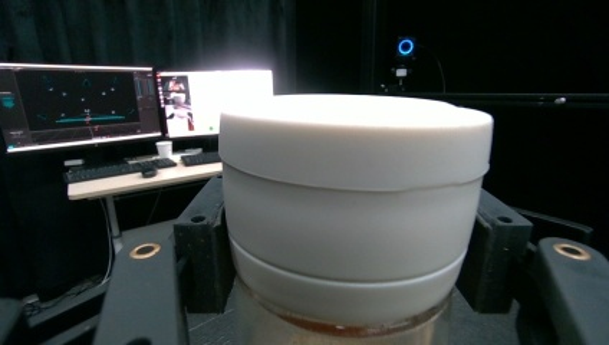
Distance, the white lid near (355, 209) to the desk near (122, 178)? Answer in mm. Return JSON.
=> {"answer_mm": 1370}
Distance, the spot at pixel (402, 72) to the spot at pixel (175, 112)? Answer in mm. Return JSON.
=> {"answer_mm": 1168}
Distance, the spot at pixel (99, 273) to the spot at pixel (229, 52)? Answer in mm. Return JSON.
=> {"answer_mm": 1855}
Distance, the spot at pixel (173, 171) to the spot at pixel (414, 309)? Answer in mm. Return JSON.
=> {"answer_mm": 1386}
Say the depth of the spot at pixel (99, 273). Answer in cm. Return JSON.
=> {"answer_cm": 159.3}
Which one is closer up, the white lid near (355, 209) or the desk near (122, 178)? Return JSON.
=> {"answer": "white lid"}
